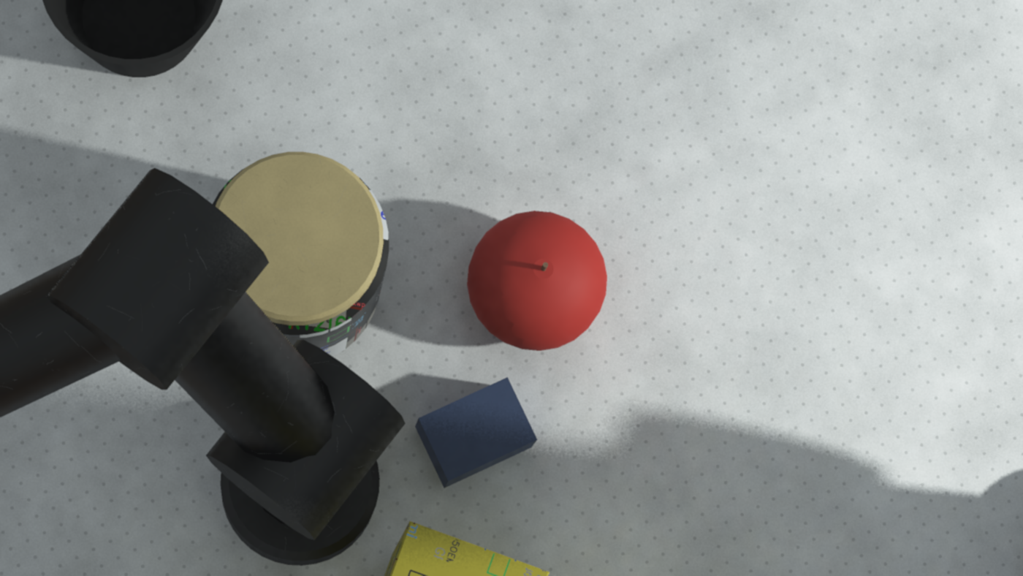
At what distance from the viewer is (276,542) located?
4.502ft

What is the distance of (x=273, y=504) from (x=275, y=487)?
0.045 ft

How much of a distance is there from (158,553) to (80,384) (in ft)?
0.304

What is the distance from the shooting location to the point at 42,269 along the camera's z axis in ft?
4.662

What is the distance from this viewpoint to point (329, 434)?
1197 millimetres

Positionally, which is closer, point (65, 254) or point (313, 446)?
point (313, 446)

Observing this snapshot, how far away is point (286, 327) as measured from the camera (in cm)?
132.3

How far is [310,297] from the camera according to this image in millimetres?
1310

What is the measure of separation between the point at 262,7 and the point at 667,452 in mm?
307

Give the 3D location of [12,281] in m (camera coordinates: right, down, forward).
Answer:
(-0.249, -0.003, 1.419)

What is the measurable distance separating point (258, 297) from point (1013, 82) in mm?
432

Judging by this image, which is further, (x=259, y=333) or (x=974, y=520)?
(x=974, y=520)

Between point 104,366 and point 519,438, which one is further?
point 519,438

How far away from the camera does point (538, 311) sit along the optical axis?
138.0cm

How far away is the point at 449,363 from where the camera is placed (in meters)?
1.431

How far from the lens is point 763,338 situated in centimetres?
144.7

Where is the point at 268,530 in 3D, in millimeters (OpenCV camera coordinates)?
(-117, 117, 1373)

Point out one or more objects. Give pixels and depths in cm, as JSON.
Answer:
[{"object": "block", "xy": [476, 432], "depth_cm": 139.4}]
